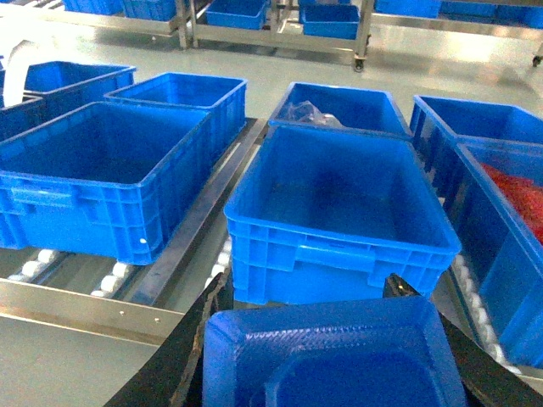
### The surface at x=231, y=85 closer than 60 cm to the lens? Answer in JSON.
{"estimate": false}

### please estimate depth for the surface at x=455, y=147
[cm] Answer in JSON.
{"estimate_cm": 76.8}

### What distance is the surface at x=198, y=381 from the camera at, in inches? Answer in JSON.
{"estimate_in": 2.4}

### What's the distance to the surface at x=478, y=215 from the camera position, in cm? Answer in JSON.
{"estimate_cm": 64.7}

